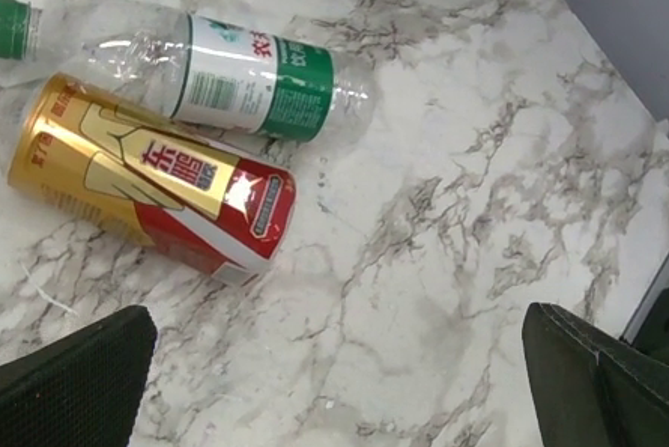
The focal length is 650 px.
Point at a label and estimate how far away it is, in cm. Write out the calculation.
Location: (257, 77)
Edges: (187, 68), (331, 93)
Size in pixels = √((331 - 187)² + (93 - 68)²) = 146 px
Physical size ≈ 8.8 cm
Distance = focal length × physical size / size in pixels = 650 × 8.8 / 146 = 39.2 cm
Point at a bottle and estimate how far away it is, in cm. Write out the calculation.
Location: (121, 167)
Edges: (86, 218), (134, 108)
Size in pixels = √((134 - 86)² + (218 - 108)²) = 120 px
Physical size ≈ 6.2 cm
Distance = focal length × physical size / size in pixels = 650 × 6.2 / 120 = 33.6 cm
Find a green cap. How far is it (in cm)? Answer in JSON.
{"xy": [5, 11], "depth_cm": 33.8}
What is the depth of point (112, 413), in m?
0.125
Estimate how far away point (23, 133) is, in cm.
31.3
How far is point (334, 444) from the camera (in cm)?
40.2
